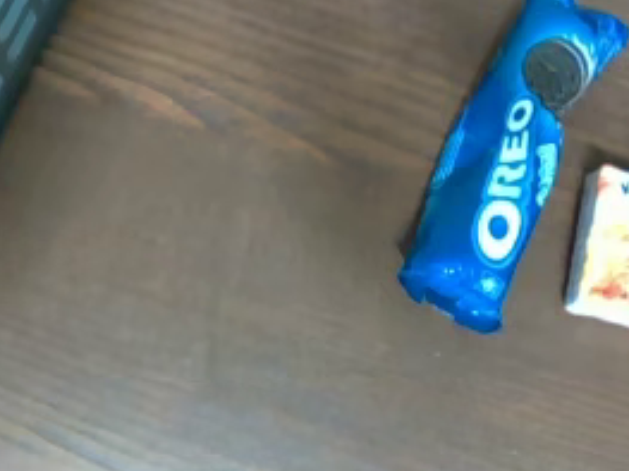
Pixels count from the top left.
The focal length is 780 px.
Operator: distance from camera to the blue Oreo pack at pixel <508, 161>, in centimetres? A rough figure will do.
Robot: 39 centimetres
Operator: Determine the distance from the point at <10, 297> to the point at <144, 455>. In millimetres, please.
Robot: 106 millimetres
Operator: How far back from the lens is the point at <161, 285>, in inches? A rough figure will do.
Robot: 16 inches
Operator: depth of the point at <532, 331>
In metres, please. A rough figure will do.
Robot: 0.40 metres
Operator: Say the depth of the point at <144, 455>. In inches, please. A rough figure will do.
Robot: 15 inches
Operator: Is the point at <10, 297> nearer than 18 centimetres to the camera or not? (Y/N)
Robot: N
